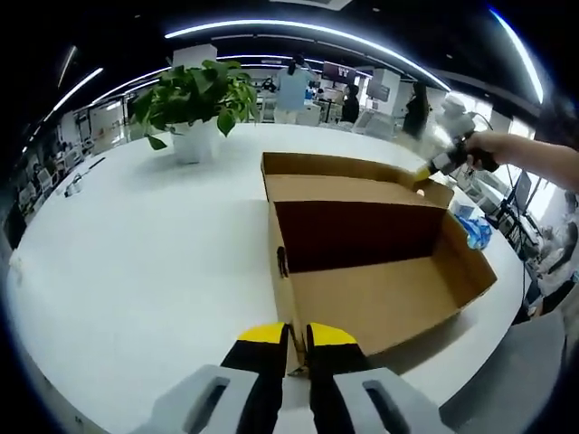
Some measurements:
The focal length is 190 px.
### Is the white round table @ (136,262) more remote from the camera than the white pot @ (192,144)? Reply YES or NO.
NO

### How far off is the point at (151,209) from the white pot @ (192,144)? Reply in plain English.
From the white pot @ (192,144) to the point at (151,209) it is 21.8 centimetres.

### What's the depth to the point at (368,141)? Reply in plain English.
The point at (368,141) has a depth from the camera of 90.3 centimetres.

